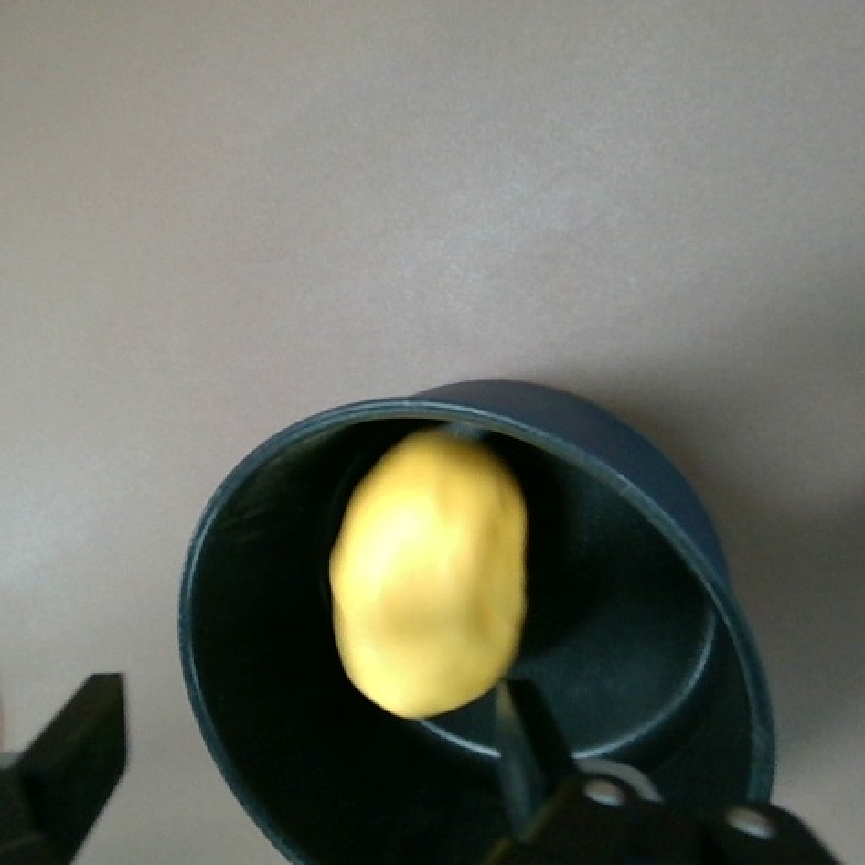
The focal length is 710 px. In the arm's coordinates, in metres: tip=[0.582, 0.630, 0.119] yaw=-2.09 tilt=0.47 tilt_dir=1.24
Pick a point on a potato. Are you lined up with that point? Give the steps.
Potato: at (430, 571)
Where the gripper would land: (389, 626)
Error right in the image ≈ 0.010 m
Error up in the image ≈ 0.017 m
Image right, in the arm's axes = (cos(yaw), sin(yaw)) = (cos(-2.09), sin(-2.09)) = (-0.496, -0.868)
Image up, in the arm's axes = (-sin(yaw), cos(yaw)) = (0.868, -0.496)
Move = error right × image right + error up × image up = 0.010 × (-0.496, -0.868) + 0.017 × (0.868, -0.496) = (0.010, -0.017) m
Target = tip + move = (0.582, 0.630) + (0.010, -0.017) = (0.592, 0.613) m
Distance to move = √(0.010² + (-0.017)²) = 0.01972 m
Lined up (within 0.02 m)? 0.01972 < 0.02, so yes
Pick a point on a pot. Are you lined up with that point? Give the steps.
Pot: at (234, 604)
Where the gripper would land: (389, 626)
Error right in the image ≈ -0.065 m
Error up in the image ≈ -0.012 m, after correcting for the viewing angle (in raw pixels, the point is above the landing spot)
Image right, in the arm's axes = (cos(yaw), sin(yaw)) = (cos(-2.09), sin(-2.09)) = (-0.496, -0.868)
Image up, in the arm's axes = (-sin(yaw), cos(yaw)) = (0.868, -0.496)
Move = error right × image right + error up × image up = -0.065 × (-0.496, -0.868) + (-0.012) × (0.868, -0.496) = (0.022, 0.062) m
Target = tip + move = (0.582, 0.630) + (0.022, 0.062) = (0.604, 0.692) m
Distance to move = √(0.022² + 0.062²) = 0.066 m
Lined up (within 0.02 m)? 0.066 ≥ 0.02, so no
